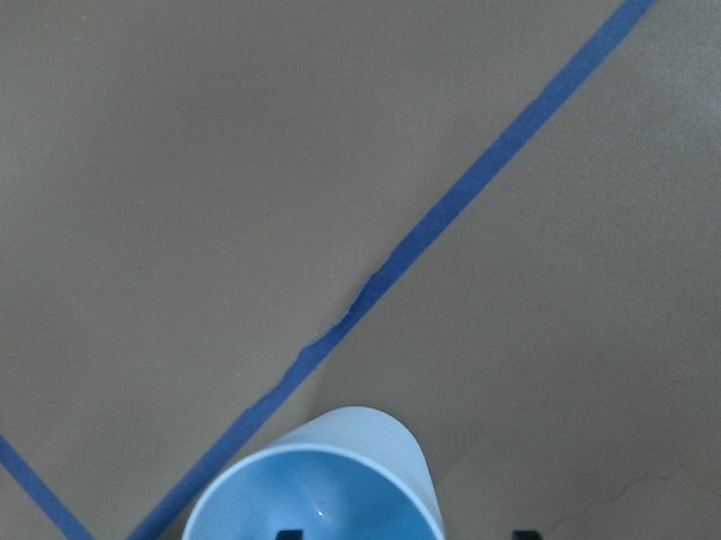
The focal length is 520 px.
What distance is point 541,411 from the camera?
0.216 meters

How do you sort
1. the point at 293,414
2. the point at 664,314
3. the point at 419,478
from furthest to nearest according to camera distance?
the point at 293,414 > the point at 664,314 > the point at 419,478

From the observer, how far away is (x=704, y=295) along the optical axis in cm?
20.7

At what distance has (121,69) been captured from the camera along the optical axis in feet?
0.806

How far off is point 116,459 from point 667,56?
300 mm

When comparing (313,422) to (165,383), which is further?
(165,383)

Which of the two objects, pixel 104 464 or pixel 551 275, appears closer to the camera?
pixel 551 275

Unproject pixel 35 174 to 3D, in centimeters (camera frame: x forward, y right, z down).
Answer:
(25.3, -15.9, -4.6)

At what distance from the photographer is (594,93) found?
21.3 centimetres

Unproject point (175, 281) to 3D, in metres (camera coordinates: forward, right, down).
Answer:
(0.241, -0.086, 0.006)

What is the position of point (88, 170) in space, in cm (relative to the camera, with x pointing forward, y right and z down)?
(24.8, -13.0, -4.7)

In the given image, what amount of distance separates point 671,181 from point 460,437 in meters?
0.136

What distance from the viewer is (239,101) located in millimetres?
237

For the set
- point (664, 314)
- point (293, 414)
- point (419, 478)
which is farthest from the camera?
point (293, 414)

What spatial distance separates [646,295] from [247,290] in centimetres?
16.9

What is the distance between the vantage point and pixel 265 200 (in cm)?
23.5

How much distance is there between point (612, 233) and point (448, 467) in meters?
0.119

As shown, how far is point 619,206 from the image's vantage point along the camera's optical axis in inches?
8.33

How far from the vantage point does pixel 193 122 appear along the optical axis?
0.788ft

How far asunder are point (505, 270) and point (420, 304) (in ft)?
0.125

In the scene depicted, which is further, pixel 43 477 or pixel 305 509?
pixel 43 477

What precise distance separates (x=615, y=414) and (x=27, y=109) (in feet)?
0.995

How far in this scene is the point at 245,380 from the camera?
236 mm
